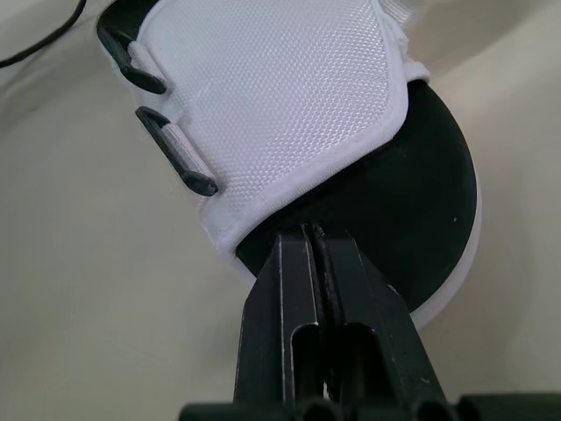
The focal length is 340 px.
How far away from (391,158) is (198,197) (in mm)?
59

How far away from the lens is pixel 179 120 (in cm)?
11.2

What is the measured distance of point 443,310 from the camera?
0.096 m

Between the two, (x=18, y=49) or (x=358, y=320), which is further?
(x=18, y=49)

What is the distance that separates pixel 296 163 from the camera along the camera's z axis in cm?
9.5

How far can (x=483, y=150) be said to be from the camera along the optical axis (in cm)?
12.1

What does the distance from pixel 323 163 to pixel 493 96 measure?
0.289 feet

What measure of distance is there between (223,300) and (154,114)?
0.064m

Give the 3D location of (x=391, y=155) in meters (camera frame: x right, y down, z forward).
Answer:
(0.032, -0.017, 0.101)

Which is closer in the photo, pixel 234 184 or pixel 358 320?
pixel 358 320

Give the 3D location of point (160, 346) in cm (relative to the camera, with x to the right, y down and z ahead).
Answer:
(-4.0, 4.4, 11.1)

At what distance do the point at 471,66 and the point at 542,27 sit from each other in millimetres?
38

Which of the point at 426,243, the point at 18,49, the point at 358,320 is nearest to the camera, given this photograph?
the point at 358,320

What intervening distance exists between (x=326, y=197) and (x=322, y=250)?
0.076ft

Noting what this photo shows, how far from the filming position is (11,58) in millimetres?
256

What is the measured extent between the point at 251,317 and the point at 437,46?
154 mm

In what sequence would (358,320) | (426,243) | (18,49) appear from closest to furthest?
(358,320)
(426,243)
(18,49)

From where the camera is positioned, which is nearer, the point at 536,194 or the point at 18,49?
the point at 536,194

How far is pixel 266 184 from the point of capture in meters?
0.095

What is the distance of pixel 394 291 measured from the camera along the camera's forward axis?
68 millimetres

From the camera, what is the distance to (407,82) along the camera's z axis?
0.351ft

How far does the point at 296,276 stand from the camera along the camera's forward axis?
2.72 inches

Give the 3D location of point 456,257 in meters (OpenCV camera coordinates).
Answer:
(0.047, 0.012, 0.093)
